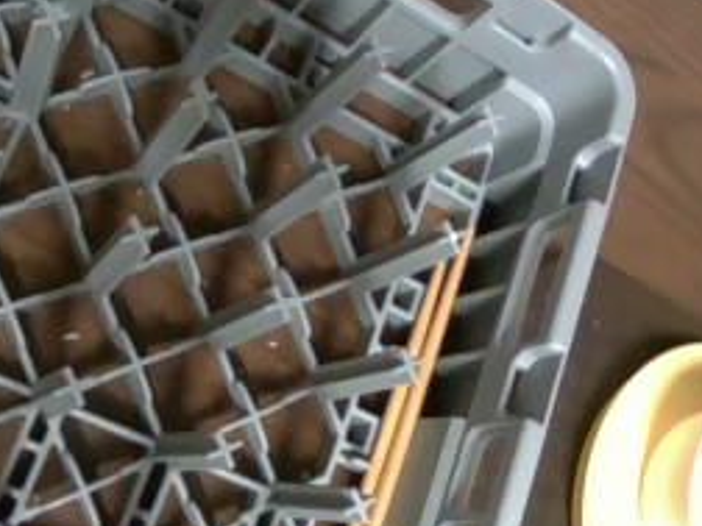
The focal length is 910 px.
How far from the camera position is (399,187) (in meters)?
0.432

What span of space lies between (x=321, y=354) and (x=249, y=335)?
40 millimetres

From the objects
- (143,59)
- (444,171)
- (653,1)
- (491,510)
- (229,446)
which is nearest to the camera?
(491,510)

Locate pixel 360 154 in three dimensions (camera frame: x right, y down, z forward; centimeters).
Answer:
(0.4, -5.0, 43.5)

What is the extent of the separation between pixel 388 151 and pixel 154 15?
12.2 cm

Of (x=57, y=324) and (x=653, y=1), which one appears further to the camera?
(x=653, y=1)

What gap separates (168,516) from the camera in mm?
353

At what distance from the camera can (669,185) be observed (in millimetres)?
532

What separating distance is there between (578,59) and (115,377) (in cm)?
23.2

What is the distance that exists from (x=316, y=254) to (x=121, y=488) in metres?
0.137

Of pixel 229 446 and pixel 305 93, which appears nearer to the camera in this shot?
pixel 229 446

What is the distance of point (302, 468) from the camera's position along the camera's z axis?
1.269 ft

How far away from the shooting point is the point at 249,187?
1.336 feet

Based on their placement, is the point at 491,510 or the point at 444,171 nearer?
the point at 491,510

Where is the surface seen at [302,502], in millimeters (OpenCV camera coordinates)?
(-21, 99, 367)

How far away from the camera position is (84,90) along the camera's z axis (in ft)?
1.227

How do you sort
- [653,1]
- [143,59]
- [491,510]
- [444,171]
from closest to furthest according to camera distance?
[491,510] → [143,59] → [444,171] → [653,1]

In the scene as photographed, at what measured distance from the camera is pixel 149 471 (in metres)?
0.351

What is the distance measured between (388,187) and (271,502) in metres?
0.158

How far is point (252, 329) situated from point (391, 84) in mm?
140

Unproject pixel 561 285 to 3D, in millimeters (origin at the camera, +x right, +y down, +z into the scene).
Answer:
(82, 10, 361)

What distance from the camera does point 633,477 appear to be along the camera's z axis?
0.460m

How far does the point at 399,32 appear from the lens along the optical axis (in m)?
0.420
